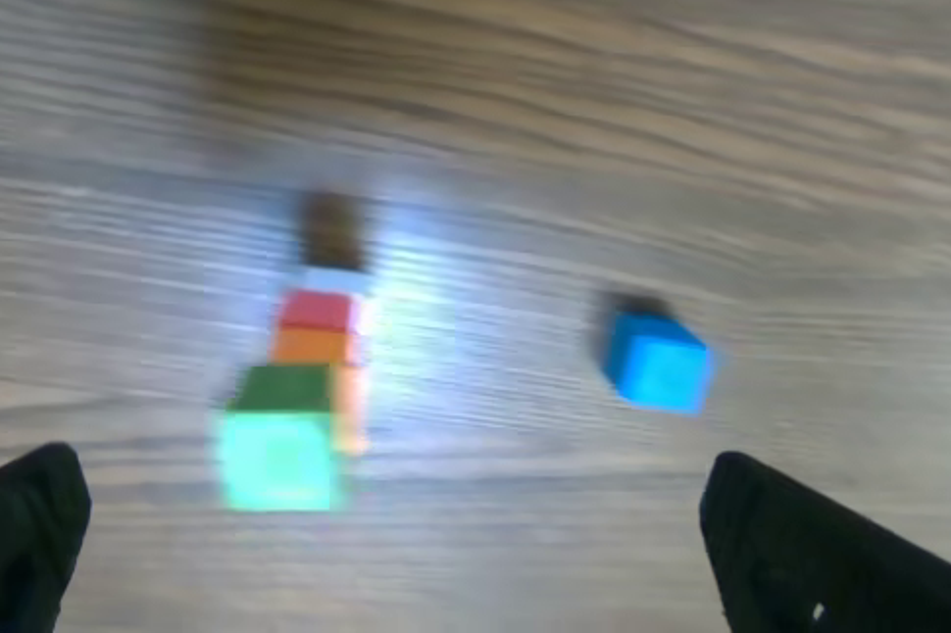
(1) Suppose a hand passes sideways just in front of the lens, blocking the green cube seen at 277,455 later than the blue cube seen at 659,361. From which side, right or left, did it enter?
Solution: right
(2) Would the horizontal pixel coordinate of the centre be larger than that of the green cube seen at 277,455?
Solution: yes
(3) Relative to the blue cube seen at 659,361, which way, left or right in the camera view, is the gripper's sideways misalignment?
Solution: left
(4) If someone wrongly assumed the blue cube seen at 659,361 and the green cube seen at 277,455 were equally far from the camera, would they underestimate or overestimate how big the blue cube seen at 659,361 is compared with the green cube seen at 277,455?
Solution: underestimate
